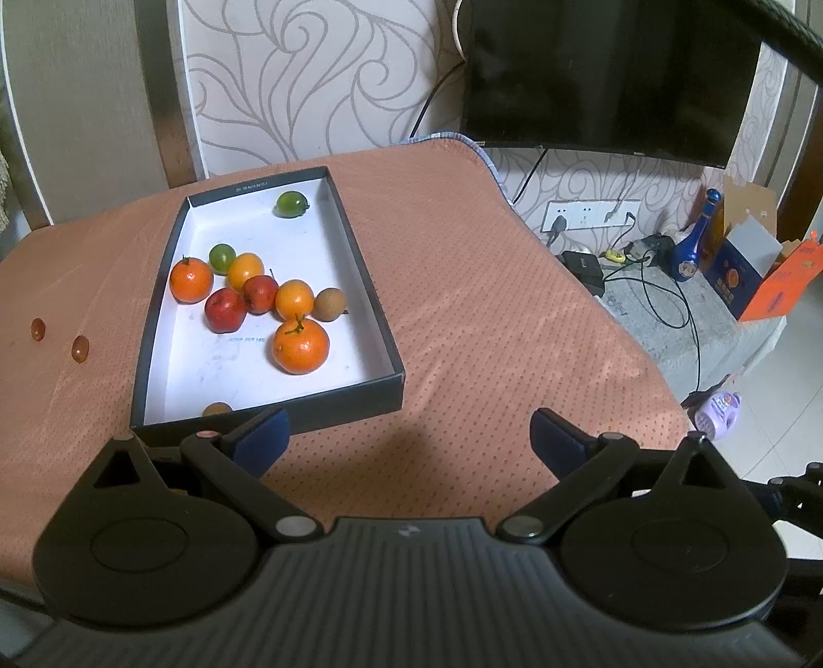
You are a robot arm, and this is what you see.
I'm curious how wide the brown longan at 329,303 is. I need it in centimetres. Answer in a sentence. Answer: Side to side, the width of the brown longan at 329,303 is about 2.5 cm.
Now find how far the shallow black box at 313,412 is from the brown longan at 329,303. I need it in centimetres. Answer in a sentence. Answer: The actual distance between the brown longan at 329,303 and the shallow black box at 313,412 is close to 9.7 cm.
Can you tell how far the brown longan at 329,303 is from the camera, in centimetres? Answer in a sentence. Answer: The z-distance from the camera to the brown longan at 329,303 is 28.5 cm.
please estimate depth for the large stemmed mandarin at 300,347
I need it in centimetres. Answer in a sentence. Answer: In camera coordinates, the large stemmed mandarin at 300,347 has a depth of 24.1 cm.
